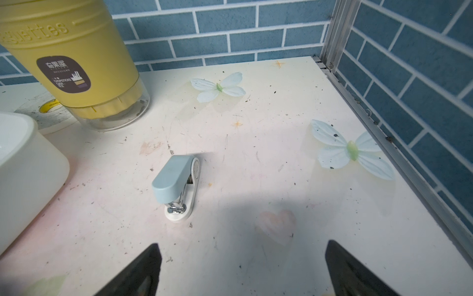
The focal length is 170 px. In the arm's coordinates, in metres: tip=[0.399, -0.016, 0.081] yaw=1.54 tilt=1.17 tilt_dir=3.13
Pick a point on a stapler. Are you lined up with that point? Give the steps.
Stapler: pixel (175, 176)
Going straight down, the gripper lands at: (243, 269)
Offset right in the picture: about -0.061 m
Offset up in the picture: about 0.060 m
Picture right, in the arm's axes = (cos(yaw), sin(yaw)) = (cos(1.54), sin(1.54)) = (0.031, 1.000)
Picture up, in the arm's axes = (-sin(yaw), cos(yaw)) = (-1.000, 0.031)
Move = offset right * picture right + offset up * picture up = -0.061 * (0.031, 1.000) + 0.060 * (-1.000, 0.031) = (-0.062, -0.059) m
Goal = tip + move = (0.399, -0.016) + (-0.062, -0.059) = (0.337, -0.075) m
Distance to move = sqrt((-0.062)^2 + (-0.059)^2) = 0.086 m
Lined up (within 0.02 m)? 0.086 >= 0.02, so no
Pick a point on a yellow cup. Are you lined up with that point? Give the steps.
Yellow cup: pixel (69, 51)
Going straight down, the gripper lands at: (243, 269)
Offset right in the picture: about -0.181 m
Offset up in the picture: about 0.168 m
Picture right, in the arm's axes = (cos(yaw), sin(yaw)) = (cos(1.54), sin(1.54)) = (0.031, 1.000)
Picture up, in the arm's axes = (-sin(yaw), cos(yaw)) = (-1.000, 0.031)
Move = offset right * picture right + offset up * picture up = -0.181 * (0.031, 1.000) + 0.168 * (-1.000, 0.031) = (-0.174, -0.176) m
Goal = tip + move = (0.399, -0.016) + (-0.174, -0.176) = (0.225, -0.192) m
Distance to move = sqrt((-0.174)^2 + (-0.176)^2) = 0.247 m
Lined up (within 0.02 m)? 0.247 >= 0.02, so no
